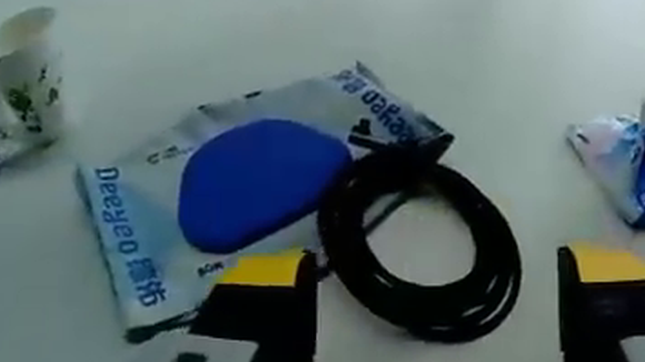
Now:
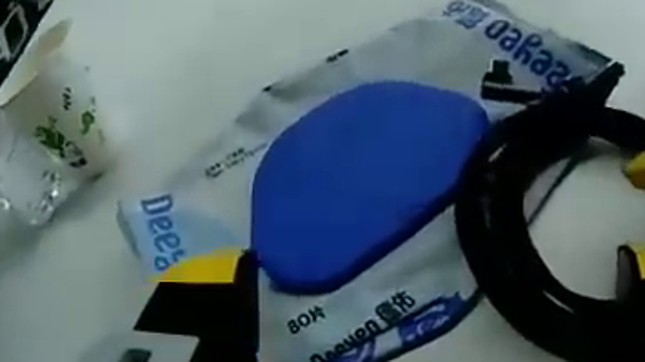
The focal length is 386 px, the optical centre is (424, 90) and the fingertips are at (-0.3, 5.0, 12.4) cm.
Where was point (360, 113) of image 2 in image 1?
[263, 138]
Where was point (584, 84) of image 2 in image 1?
[418, 145]
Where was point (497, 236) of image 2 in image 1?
[343, 231]
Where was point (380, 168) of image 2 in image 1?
[272, 177]
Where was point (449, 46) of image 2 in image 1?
[332, 103]
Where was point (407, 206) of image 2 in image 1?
[286, 205]
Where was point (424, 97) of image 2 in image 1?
[307, 135]
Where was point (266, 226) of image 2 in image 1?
[189, 203]
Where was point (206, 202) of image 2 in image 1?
[145, 180]
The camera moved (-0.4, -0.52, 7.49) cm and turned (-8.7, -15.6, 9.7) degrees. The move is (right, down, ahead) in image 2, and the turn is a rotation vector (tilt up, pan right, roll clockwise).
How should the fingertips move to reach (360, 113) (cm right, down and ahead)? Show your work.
Match in image 1: (263, 138)
Lens distortion: too large to triangulate
Depth ≈ 16.9 cm
Right of the camera = (x − centre x) × depth / focal length = (360 − 424) × 16.9 / 386 = -2.8 cm
Down from the camera = (y − centre y) × depth / focal length = (113 − 90) × 16.9 / 386 = 1.0 cm
From the fingertips = (right, down, depth) − fingertips = (-2.8, 1.0, 16.9) − (-0.3, 5.0, 12.4) = (-2.5, -4.0, 4.5) cm
Between the fingers? no
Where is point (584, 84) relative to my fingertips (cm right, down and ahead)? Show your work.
Match in image 1: (418, 145)
Lens distortion: too large to triangulate
Depth ≈ 14.7 cm
Right of the camera ≈ 6.5 cm
Down from the camera ≈ -0.3 cm
From the fingertips = (right, down, depth) − fingertips = (6.5, -0.3, 14.7) − (-0.3, 5.0, 12.4) = (6.8, -5.3, 2.3) cm
Between the fingers? no
